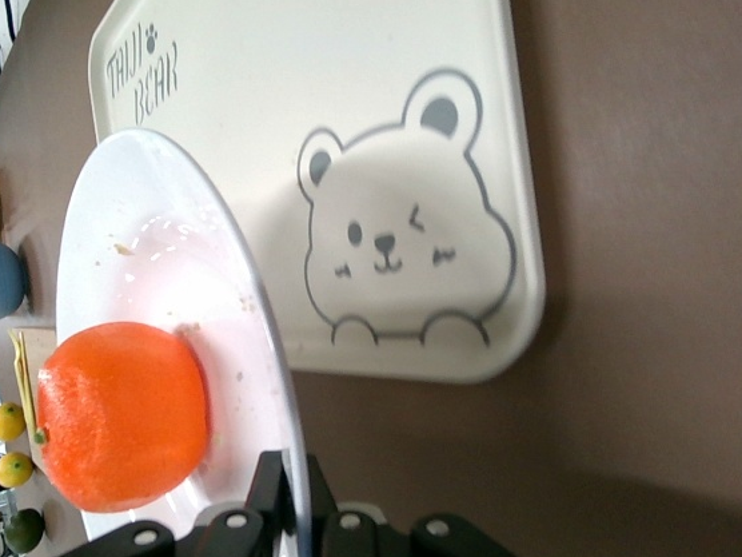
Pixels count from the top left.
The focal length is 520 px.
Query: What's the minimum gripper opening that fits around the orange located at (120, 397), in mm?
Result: 61 mm
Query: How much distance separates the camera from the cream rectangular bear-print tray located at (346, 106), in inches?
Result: 8.8 in
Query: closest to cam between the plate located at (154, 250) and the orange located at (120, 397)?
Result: the orange
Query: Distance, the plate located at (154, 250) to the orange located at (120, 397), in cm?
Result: 7.1 cm
